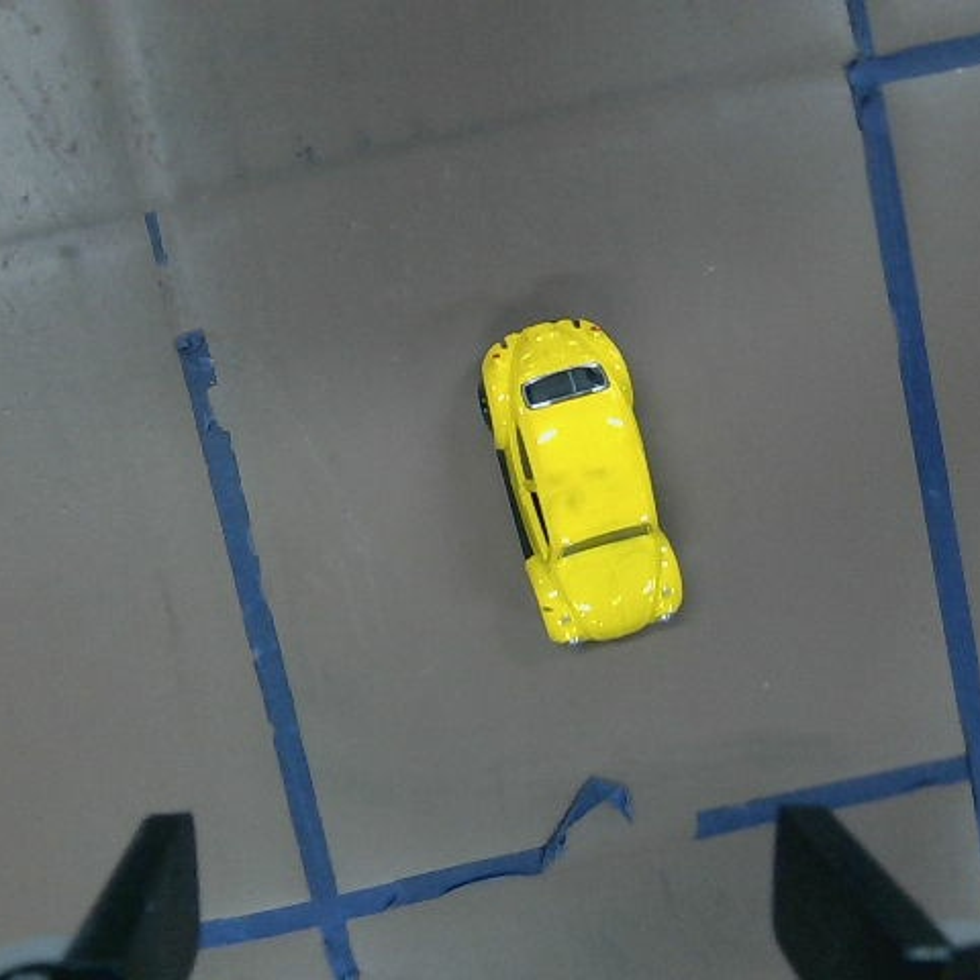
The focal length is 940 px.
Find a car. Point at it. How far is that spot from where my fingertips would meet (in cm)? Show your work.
Where the fingertips would meet: at (482, 838), depth ≈ 16.0 cm
Car: at (554, 378), depth ≈ 29.5 cm
Forward = object depth - fingertip depth = 29.5 - 16.0 = 13.5 cm
Right of the fingertips ≈ 3.2 cm
Down from the fingertips ≈ -9.3 cm
Distance = √(forward² + right² + down²) = √(13.5² + 3.2² + (-9.3)²) = 16.7 cm
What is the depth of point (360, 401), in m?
0.323
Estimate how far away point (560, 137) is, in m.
0.315
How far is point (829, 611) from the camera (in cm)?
33.1
